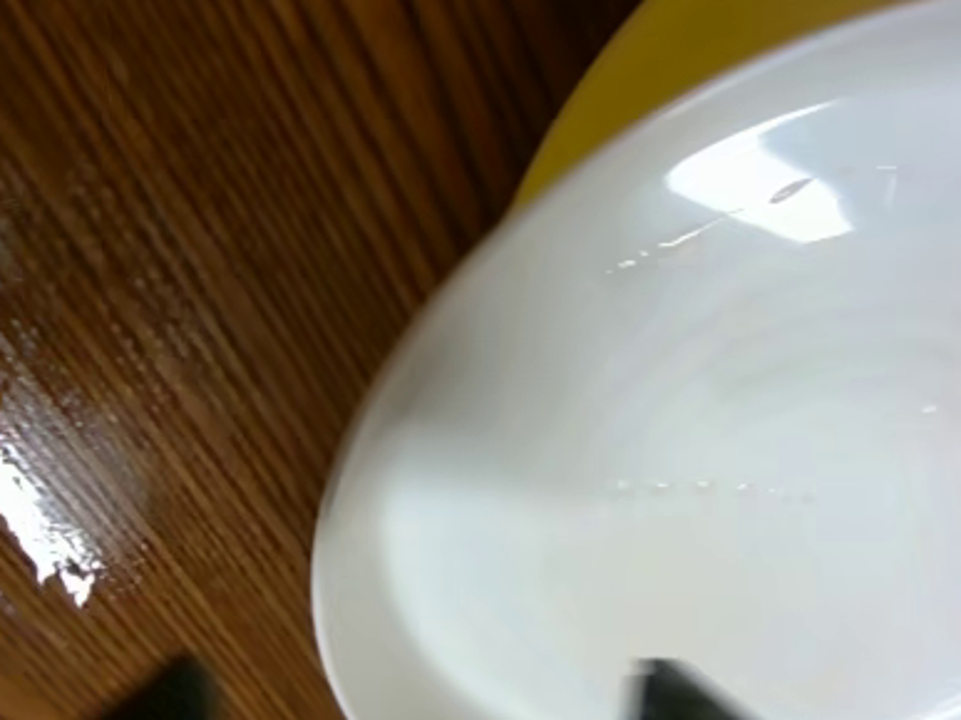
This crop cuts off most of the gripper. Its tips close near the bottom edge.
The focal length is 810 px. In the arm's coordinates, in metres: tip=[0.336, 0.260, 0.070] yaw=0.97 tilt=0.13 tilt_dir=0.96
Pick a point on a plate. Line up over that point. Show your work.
Plate: pixel (780, 440)
Spot straight below the gripper: (369, 410)
Error right in the image ~ 0.077 m
Error up in the image ~ -0.001 m
Image right, in the arm's axes = (cos(yaw), sin(yaw)) = (cos(0.97), sin(0.97)) = (0.565, 0.825)
Image up, in the arm's axes = (-sin(yaw), cos(yaw)) = (-0.825, 0.565)
Move = error right * image right + error up * image up = 0.077 * (0.565, 0.825) + (-0.001) * (-0.825, 0.565) = (0.044, 0.063) m
New position = tip + move = (0.336, 0.260) + (0.044, 0.063) = (0.380, 0.323) m
Length of the move = sqrt(0.044**2 + 0.063**2) = 0.077 m
Lined up to begin with (within 0.02 m)? 0.077 >= 0.02, so no
